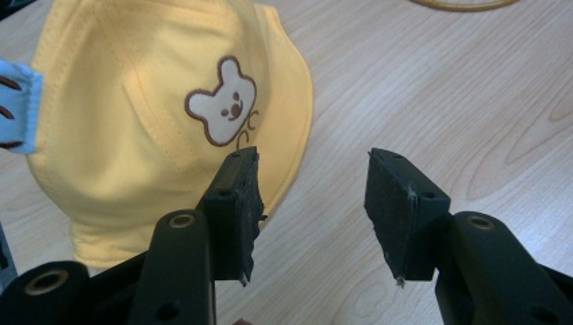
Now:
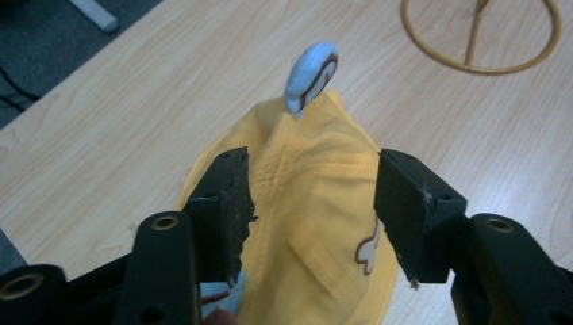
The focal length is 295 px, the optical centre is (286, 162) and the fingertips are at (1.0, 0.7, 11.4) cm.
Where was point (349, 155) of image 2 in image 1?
[197, 1]
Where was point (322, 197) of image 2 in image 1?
[166, 42]
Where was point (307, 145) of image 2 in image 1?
out of view
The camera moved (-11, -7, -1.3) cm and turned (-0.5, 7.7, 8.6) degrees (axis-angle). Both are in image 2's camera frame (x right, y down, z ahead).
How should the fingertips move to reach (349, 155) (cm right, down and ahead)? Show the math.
Match in image 1: (197, 1)
Lens distortion: small
With the camera's turn undone = (197, 1) rotated by (0.5, -7.7, -8.6) degrees = (126, 7)
Parallax in x = 126 - 349 = -223 px
Pixels from centre = 126 - 286 = -160 px
Depth = (focal length × move right - pixels from centre × move ahead) / parallax = (295 × (-11) - (-160) × (-1.3)) / (-223) = (-3245 - 208) / (-223) = -3453 / (-223) = 15.5 cm
Right of the camera = (x - centre x) × depth / focal length = (349 - 286) × 15.5 / 295 = 3.3 cm
Down from the camera = (y - centre y) × depth / focal length = (155 - 162) × 15.5 / 295 = -0.4 cm
Offset = (right, down, depth) - fingertips = (3.3, -0.4, 15.5) - (1.0, 0.7, 11.4) = (2.3, -1.1, 4.1) cm
Would the fingertips close on that exact spot? no
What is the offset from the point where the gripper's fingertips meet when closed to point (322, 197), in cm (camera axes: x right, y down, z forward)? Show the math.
Match in image 1: (166, 42)
Lens distortion: small
With the camera's turn undone = (166, 42) rotated by (0.5, -7.7, -8.6) degrees = (98, 54)
Parallax in x = 98 - 322 = -224 px
Pixels from centre = 98 - 286 = -188 px
Depth = (focal length × move right - pixels from centre × move ahead) / parallax = (295 × (-11) - (-188) × (-1.3)) / (-224) = (-3245 - 244.4) / (-224) = -3489.4 / (-224) = 15.6 cm
Right of the camera = (x - centre x) × depth / focal length = (322 - 286) × 15.6 / 295 = 1.9 cm
Down from the camera = (y - centre y) × depth / focal length = (197 - 162) × 15.6 / 295 = 1.9 cm
Offset = (right, down, depth) - fingertips = (1.9, 1.9, 15.6) - (1.0, 0.7, 11.4) = (0.9, 1.2, 4.2) cm
Would the fingertips close on that exact spot? no
